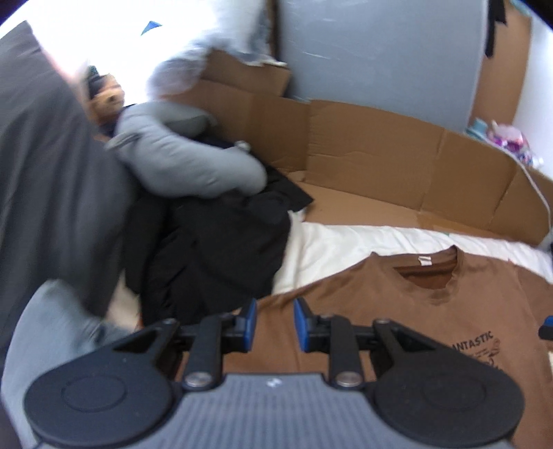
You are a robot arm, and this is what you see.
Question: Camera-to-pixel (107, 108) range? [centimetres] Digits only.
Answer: 32.3

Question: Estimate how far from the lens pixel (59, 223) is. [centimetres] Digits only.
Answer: 24.3

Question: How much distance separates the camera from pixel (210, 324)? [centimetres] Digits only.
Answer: 9.6

